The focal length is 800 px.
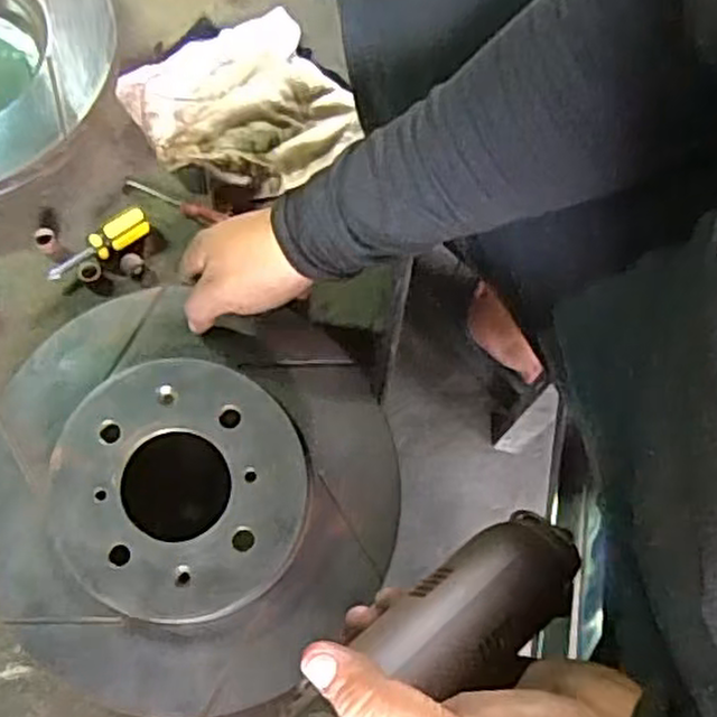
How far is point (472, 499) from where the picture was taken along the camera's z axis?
772mm

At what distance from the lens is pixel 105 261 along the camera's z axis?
555 mm

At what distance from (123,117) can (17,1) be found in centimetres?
12.5

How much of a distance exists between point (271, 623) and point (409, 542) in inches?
11.98

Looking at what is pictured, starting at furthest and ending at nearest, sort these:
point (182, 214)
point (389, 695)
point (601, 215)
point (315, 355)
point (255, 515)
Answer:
point (182, 214), point (315, 355), point (255, 515), point (601, 215), point (389, 695)

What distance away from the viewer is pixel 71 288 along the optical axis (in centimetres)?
55.1

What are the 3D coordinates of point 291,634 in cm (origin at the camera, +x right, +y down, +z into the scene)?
(-3.9, 16.0, 45.4)

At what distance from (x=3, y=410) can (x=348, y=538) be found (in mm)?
229

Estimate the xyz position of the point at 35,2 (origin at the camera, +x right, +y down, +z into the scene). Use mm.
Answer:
(-243, -266, 596)

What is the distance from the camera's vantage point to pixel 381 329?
57.1 cm

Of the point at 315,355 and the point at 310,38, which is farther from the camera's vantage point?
the point at 310,38

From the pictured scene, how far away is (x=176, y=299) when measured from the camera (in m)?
0.498

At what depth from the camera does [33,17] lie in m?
0.600

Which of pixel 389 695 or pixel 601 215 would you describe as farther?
pixel 601 215

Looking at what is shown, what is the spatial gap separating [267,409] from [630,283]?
203 millimetres

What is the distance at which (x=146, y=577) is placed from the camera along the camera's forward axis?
434 millimetres

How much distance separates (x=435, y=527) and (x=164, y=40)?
485mm

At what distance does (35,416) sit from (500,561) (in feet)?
1.002

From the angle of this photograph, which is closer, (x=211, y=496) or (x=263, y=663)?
(x=263, y=663)

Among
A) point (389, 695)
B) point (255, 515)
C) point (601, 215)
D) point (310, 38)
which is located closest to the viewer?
point (389, 695)

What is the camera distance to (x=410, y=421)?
78.8 centimetres

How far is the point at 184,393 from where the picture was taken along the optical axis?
46.4 centimetres

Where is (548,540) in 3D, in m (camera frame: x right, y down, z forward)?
(0.076, 0.074, 0.332)
